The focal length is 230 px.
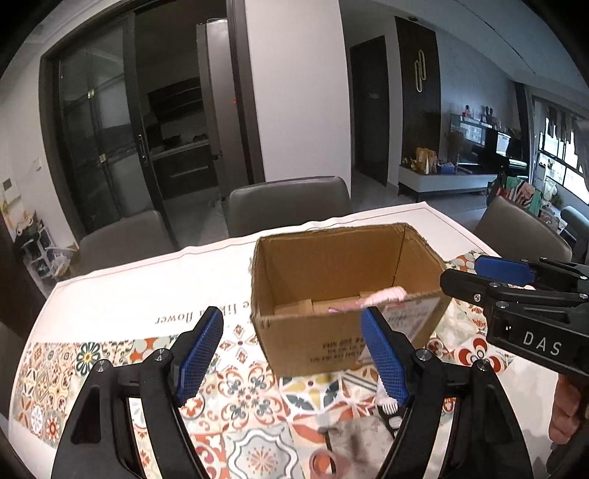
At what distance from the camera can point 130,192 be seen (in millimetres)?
1231

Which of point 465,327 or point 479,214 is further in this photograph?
point 479,214

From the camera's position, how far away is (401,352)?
0.071m

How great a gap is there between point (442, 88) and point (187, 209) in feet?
11.697

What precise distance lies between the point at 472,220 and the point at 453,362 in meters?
2.375

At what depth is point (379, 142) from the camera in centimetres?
259.5

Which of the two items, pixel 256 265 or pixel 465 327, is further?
pixel 465 327

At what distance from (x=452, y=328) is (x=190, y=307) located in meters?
0.492

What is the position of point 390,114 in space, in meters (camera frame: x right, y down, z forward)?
(1.168, -1.611, 2.143)

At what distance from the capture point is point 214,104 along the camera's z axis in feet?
3.843

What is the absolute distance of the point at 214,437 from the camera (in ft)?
0.686

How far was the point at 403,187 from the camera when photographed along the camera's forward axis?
2.375 meters

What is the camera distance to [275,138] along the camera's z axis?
119.9 cm

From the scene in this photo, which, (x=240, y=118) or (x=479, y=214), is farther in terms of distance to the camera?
(x=479, y=214)

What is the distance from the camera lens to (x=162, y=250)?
0.589 m

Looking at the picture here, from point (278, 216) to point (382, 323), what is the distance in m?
0.573

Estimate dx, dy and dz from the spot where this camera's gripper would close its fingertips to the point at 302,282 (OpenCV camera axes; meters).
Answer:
(0.017, 0.015, 0.227)

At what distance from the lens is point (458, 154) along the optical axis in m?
2.013

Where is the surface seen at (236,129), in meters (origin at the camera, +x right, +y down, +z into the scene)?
(-0.342, -0.747, 1.223)

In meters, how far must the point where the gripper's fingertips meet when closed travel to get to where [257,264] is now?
0.148

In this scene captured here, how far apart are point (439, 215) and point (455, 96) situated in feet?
9.113

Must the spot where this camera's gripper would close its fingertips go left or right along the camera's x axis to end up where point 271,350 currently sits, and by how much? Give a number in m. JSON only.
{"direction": "left", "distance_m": 0.022}

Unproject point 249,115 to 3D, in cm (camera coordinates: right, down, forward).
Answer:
(-23.6, -75.8, 109.0)

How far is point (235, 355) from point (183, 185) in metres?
3.129

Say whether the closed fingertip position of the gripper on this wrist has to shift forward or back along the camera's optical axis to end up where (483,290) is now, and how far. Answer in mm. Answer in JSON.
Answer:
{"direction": "back", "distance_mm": 46}

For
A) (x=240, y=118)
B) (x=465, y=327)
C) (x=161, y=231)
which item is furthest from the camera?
(x=240, y=118)

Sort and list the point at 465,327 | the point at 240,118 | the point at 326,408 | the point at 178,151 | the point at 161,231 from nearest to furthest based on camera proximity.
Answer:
the point at 326,408 → the point at 465,327 → the point at 161,231 → the point at 240,118 → the point at 178,151
